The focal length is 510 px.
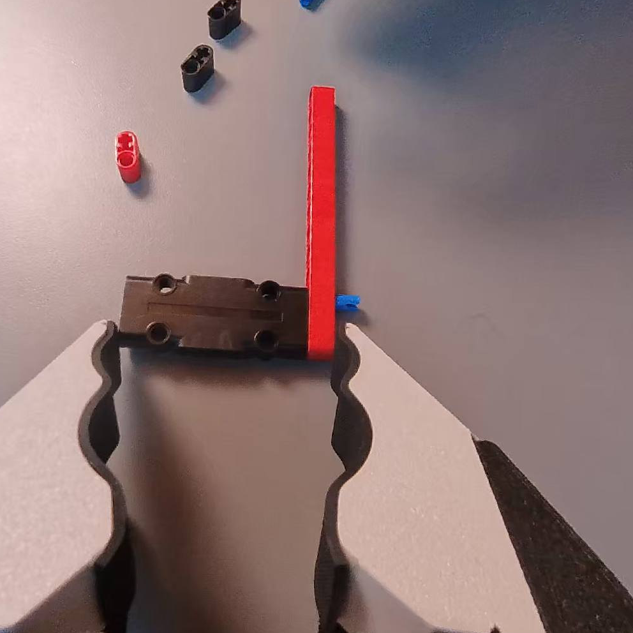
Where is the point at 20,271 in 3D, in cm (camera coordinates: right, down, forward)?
(-9.9, -1.5, 15.7)

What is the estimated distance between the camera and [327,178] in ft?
0.59

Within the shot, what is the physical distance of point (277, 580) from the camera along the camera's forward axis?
0.433ft

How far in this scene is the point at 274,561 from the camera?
134 mm

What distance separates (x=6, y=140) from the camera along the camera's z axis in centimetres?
17.7

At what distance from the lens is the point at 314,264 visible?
0.17m

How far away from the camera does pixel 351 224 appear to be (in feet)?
0.60

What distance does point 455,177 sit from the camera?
0.645ft

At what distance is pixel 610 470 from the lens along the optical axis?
0.526 feet

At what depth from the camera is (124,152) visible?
0.567ft
